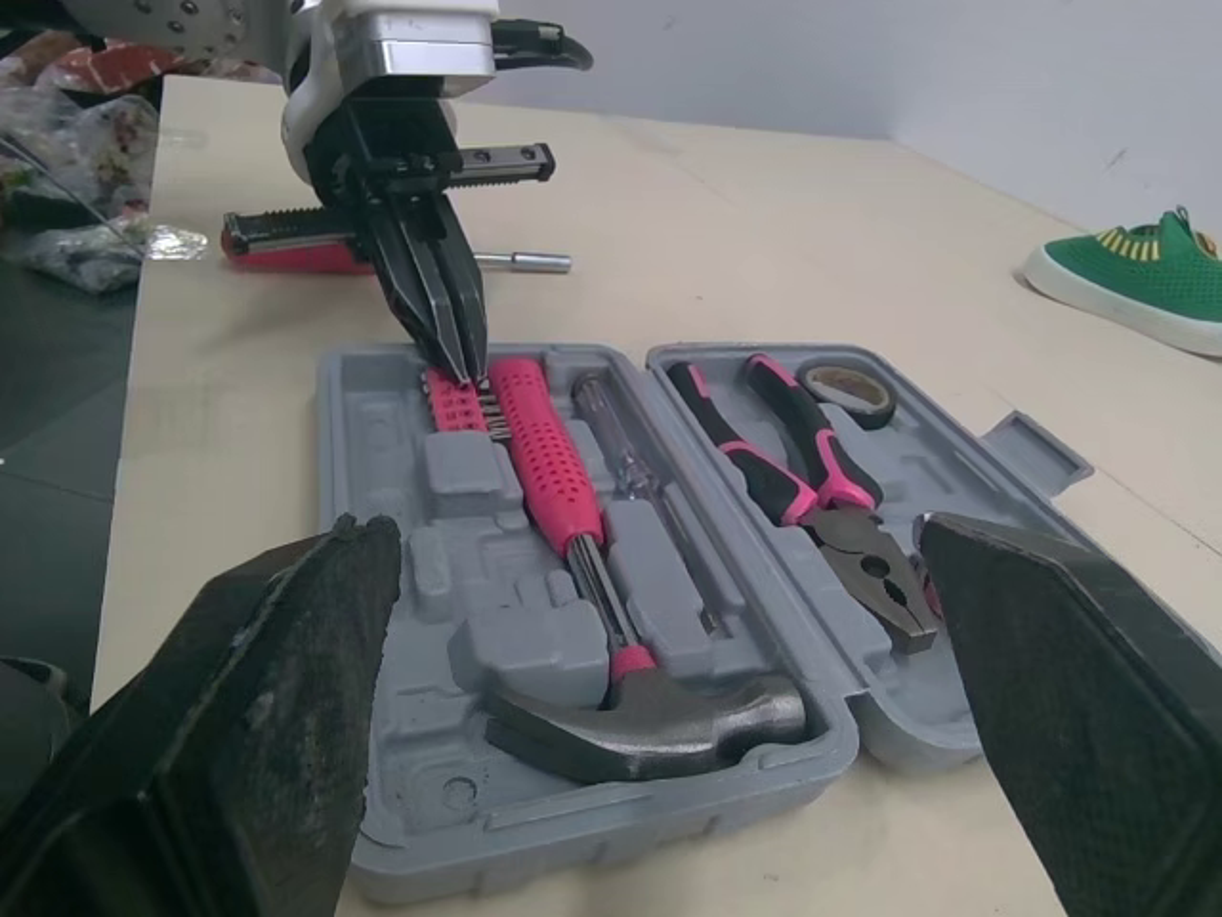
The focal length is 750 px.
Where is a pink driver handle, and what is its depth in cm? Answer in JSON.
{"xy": [558, 488], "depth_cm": 23.2}
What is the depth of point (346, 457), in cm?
23.7
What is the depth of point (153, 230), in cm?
37.2
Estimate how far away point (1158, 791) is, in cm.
5.8
